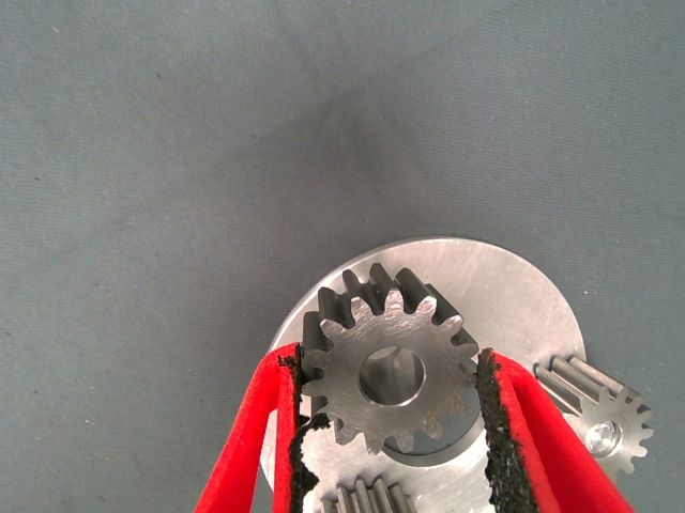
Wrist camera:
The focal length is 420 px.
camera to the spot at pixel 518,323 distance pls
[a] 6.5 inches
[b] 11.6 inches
[a] 6.5 inches
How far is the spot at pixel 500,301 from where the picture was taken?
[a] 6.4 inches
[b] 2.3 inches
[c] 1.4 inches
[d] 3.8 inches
[a] 6.4 inches
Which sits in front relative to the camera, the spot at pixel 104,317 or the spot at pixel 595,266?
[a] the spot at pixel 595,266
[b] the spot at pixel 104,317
[b] the spot at pixel 104,317
